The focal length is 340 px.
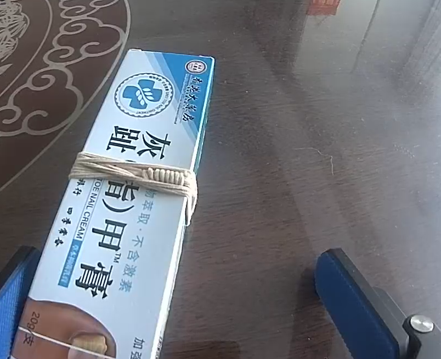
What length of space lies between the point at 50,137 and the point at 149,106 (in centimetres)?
5.8

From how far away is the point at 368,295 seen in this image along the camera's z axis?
85 mm

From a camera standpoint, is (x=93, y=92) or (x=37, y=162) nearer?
(x=37, y=162)

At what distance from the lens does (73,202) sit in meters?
0.090

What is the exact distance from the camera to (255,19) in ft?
0.659

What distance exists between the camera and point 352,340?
3.38 inches

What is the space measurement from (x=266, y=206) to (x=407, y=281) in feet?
0.217

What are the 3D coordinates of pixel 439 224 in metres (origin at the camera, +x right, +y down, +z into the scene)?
(0.102, 0.022, 0.130)

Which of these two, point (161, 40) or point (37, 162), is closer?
point (37, 162)

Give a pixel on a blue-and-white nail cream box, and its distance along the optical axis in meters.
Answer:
(129, 206), 0.092 meters

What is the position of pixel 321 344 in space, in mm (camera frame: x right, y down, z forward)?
(35, 56, 101)

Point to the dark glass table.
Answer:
(337, 107)

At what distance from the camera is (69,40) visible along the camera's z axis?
176 mm

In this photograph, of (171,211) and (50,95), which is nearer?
(171,211)

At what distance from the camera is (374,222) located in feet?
0.419

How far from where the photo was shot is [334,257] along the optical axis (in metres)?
0.104

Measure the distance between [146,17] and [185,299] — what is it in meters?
0.170

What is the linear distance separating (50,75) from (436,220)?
0.207 m

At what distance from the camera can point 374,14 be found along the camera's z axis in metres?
0.228
